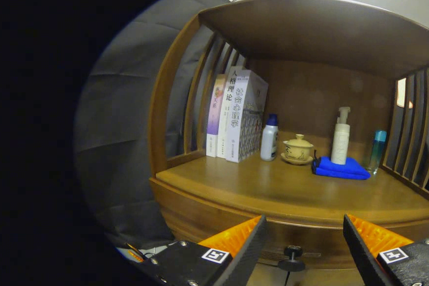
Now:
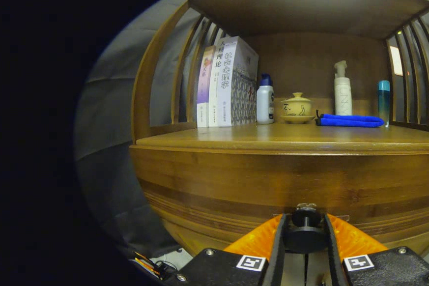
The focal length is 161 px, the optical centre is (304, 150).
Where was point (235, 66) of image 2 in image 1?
[245, 104]
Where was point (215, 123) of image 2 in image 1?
[223, 155]
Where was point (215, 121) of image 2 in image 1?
[223, 153]
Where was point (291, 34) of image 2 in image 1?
[304, 64]
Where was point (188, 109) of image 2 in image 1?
[199, 138]
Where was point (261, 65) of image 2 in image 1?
[270, 93]
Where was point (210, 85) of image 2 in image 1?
[220, 118]
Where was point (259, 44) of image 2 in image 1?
[271, 71]
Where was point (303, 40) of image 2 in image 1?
[315, 72]
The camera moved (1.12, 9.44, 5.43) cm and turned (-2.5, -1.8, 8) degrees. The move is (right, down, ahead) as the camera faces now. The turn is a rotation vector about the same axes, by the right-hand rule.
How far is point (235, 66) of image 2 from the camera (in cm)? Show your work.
In image 1: (245, 104)
Lens distortion: too large to triangulate
Depth ≈ 28.4 cm
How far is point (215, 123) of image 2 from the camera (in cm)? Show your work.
In image 1: (223, 155)
Lens distortion: too large to triangulate
Depth ≈ 32.0 cm
